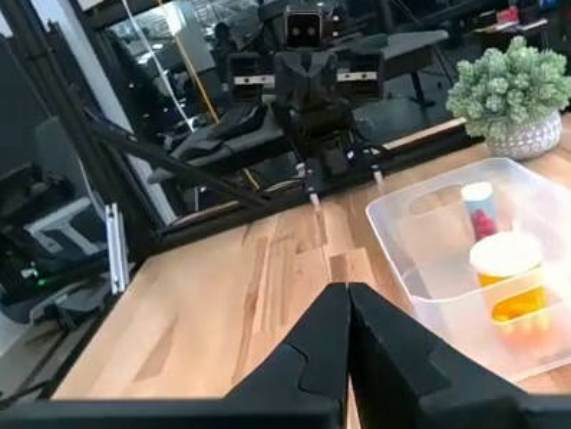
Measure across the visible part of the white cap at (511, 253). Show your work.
Actual span ~ 4.5 cm
Opposite edges: (469, 253), (541, 253)
Apparent span = 541 - 469 = 72 px
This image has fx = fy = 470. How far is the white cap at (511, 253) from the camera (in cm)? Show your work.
Depth = focal length * actual span / apparent span = 470 * 4.5 / 72 = 29.4 cm
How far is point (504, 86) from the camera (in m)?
0.547
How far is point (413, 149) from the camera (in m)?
0.771
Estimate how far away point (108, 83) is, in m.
3.462
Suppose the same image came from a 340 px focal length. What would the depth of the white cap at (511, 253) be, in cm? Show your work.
Depth = focal length * actual span / apparent span = 340 * 4.5 / 72 = 21.2 cm
